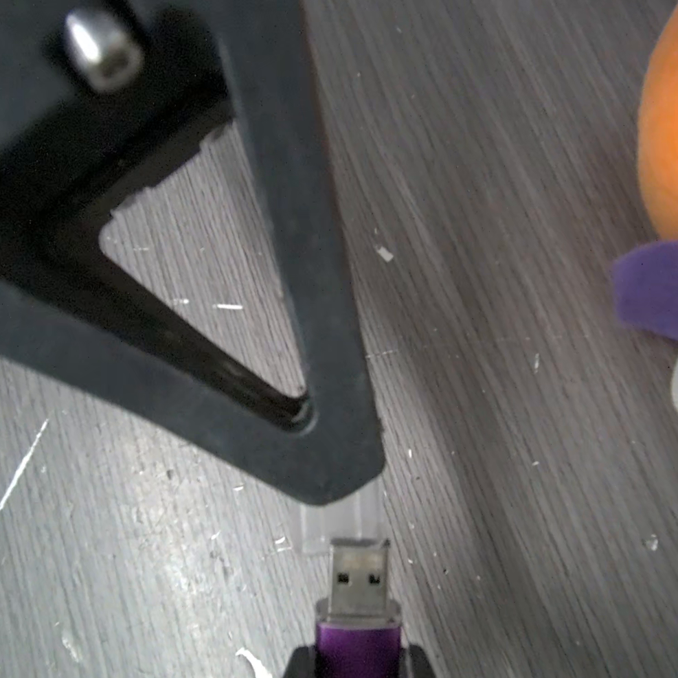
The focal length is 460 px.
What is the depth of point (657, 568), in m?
0.14
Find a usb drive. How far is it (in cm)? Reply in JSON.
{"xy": [356, 643], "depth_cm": 8.7}
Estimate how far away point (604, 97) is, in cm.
16.0
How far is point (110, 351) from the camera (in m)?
0.06
